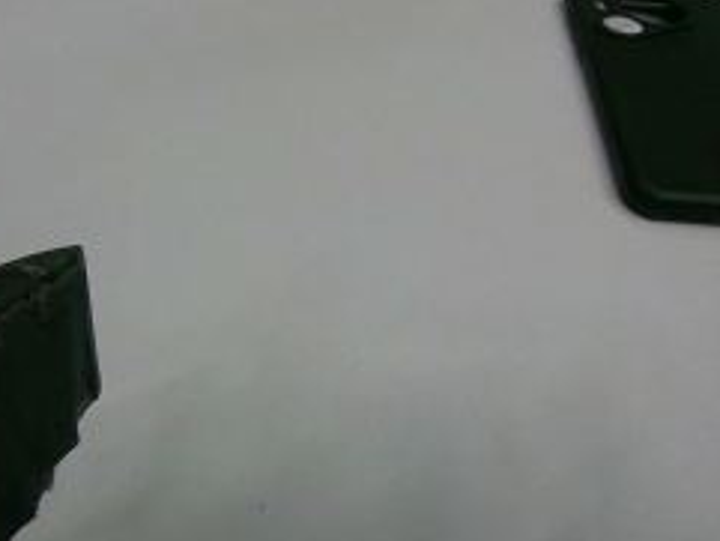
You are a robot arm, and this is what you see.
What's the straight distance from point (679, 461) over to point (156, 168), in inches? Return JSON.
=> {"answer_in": 7}
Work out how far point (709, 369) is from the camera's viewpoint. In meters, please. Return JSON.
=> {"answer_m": 0.18}
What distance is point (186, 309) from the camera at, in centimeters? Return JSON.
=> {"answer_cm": 18}
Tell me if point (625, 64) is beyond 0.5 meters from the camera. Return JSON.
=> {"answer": false}
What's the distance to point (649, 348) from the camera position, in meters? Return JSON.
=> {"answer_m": 0.18}
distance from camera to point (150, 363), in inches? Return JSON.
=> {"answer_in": 7}
